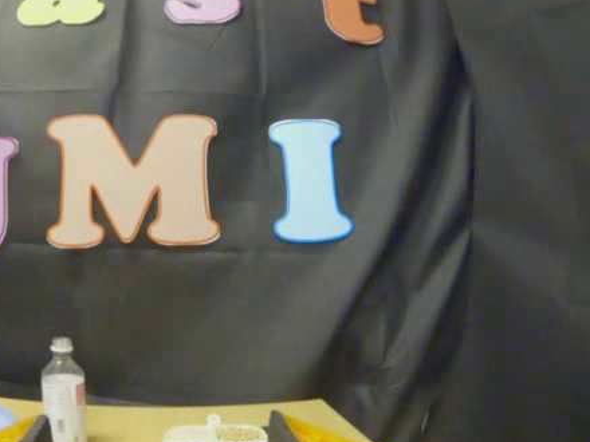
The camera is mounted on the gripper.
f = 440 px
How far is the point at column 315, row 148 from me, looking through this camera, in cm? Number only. 94.8
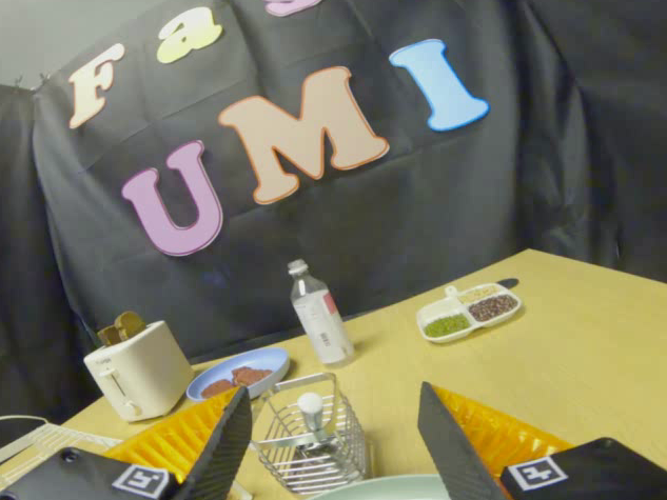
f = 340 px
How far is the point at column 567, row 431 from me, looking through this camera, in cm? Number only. 19.0
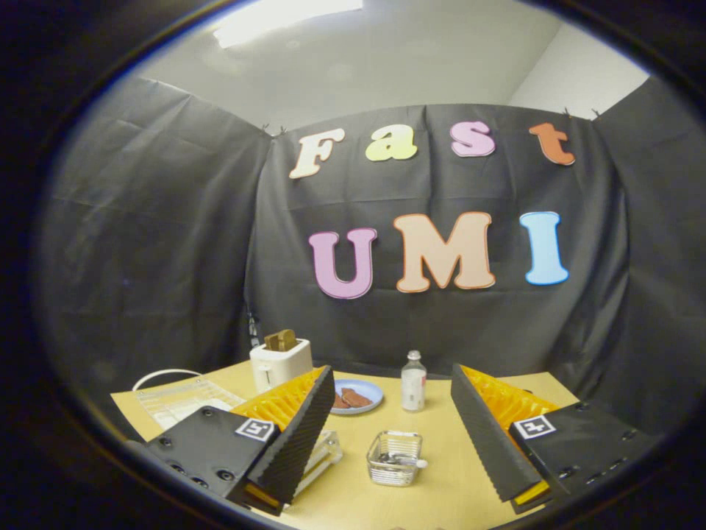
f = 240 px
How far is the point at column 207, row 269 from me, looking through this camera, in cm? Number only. 98.1
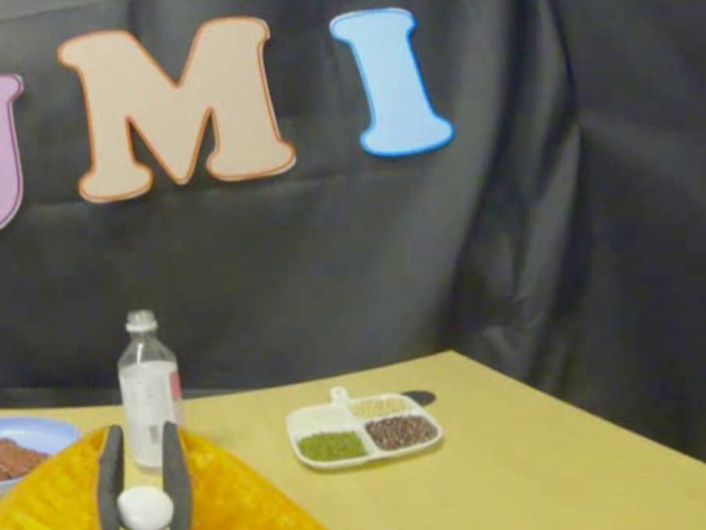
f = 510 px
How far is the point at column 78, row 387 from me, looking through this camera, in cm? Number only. 79.0
